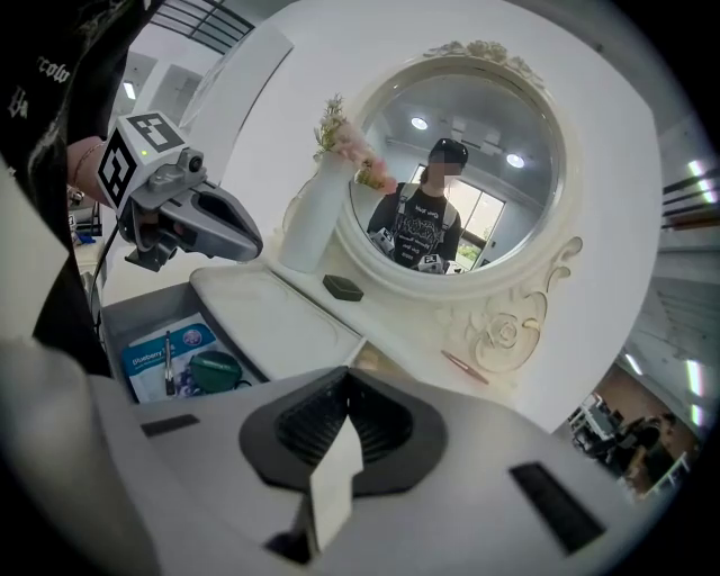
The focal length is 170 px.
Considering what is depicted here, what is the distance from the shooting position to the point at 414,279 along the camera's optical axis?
306 mm

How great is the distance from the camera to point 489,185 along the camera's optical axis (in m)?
3.210

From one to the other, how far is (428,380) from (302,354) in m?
0.171

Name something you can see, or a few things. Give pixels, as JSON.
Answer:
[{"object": "blue packet", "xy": [156, 351]}]

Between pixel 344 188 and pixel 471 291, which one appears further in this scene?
pixel 344 188

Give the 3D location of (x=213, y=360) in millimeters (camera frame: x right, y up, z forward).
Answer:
(-155, -79, 146)

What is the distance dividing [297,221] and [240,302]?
18.5 centimetres

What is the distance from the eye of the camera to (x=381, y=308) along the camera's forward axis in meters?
0.347

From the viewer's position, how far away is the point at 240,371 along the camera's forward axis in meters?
0.158

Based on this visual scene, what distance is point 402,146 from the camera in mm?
3592

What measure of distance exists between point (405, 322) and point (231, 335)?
29.7 centimetres

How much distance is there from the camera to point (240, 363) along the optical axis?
0.549 feet

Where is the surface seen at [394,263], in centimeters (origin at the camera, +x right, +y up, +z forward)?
(7.8, 4.9, 33.0)

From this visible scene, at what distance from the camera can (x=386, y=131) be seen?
362.3 cm

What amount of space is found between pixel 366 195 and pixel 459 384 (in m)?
0.457

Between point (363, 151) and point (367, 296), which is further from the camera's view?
point (367, 296)

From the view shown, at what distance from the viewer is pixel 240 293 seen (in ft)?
0.703

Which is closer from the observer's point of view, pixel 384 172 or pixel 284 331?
pixel 284 331
